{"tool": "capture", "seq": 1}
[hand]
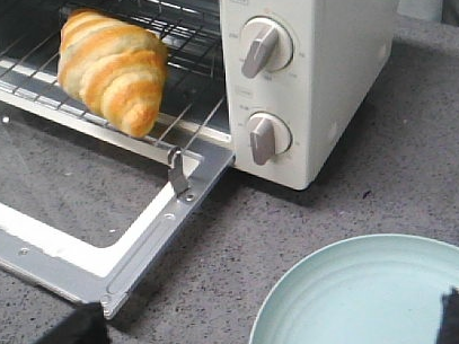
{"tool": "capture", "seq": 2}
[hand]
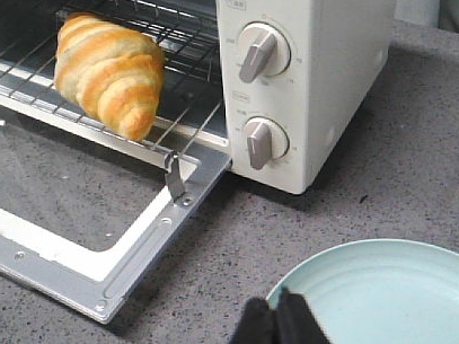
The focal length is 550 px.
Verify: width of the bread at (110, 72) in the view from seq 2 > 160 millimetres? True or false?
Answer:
false
